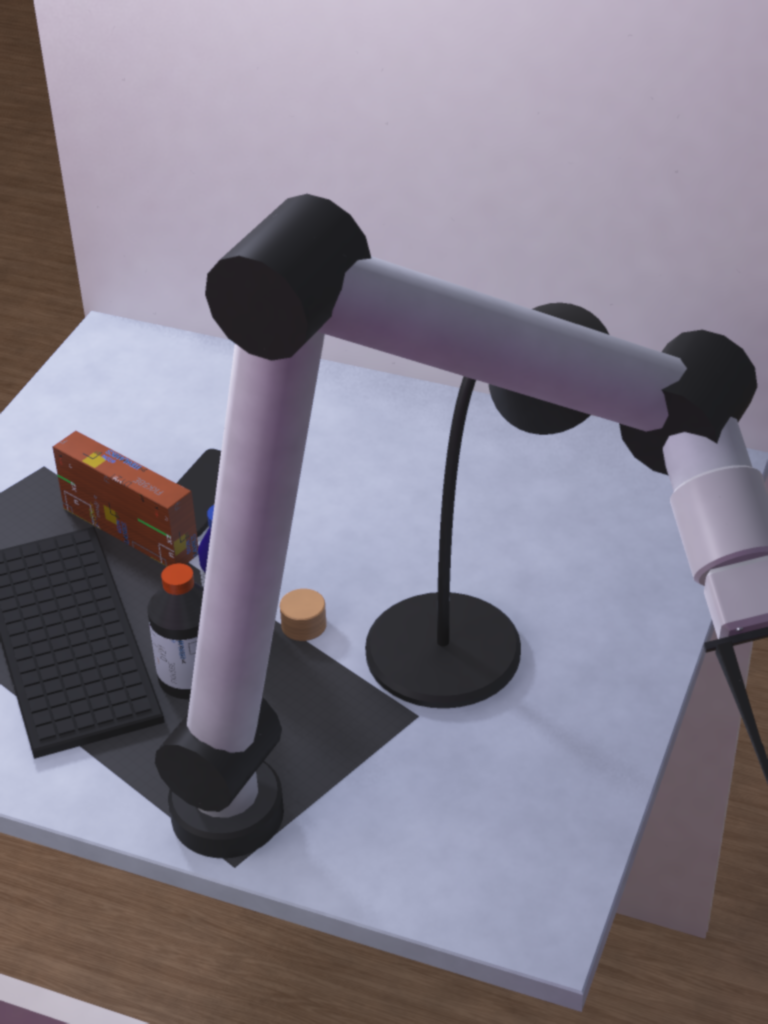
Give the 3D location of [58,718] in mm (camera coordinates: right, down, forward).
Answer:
(-317, 201, 1736)

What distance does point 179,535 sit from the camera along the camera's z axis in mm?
1892

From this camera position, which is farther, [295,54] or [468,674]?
[295,54]

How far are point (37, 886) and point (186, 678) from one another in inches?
44.54

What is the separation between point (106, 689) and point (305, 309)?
717 mm

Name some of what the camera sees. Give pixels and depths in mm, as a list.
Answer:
- cylinder (303, 614): 1815 mm
- keyboard (71, 645): 1816 mm

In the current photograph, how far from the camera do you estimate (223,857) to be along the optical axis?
1617 mm

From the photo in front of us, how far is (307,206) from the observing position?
120.0 cm

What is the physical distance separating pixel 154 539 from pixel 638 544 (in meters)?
0.522

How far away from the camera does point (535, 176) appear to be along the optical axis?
192.9cm

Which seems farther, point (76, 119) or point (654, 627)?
point (76, 119)

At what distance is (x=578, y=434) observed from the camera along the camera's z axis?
2079mm

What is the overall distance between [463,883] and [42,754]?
1.409ft

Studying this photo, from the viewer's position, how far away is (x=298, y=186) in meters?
2.053

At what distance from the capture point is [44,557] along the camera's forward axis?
1913 millimetres

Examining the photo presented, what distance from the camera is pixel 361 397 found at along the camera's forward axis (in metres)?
2.144

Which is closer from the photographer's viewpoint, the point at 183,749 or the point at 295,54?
the point at 183,749

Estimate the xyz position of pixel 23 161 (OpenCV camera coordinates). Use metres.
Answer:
(-0.898, -0.873, 4.441)
